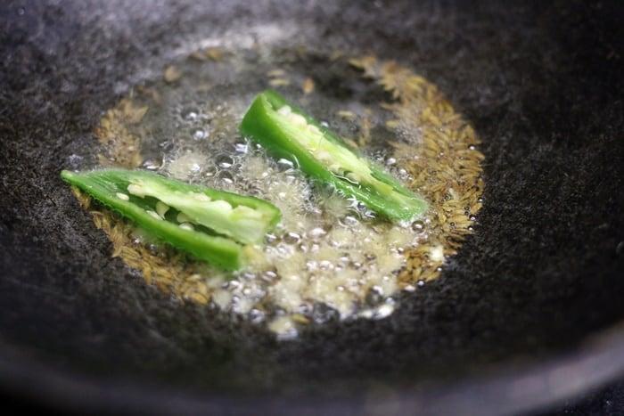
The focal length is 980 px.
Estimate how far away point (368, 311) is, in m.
0.209
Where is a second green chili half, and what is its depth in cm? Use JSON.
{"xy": [327, 158], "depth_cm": 23.1}
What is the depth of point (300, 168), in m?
0.232
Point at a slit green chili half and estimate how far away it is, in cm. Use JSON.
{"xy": [182, 212], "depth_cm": 21.7}
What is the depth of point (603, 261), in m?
0.200
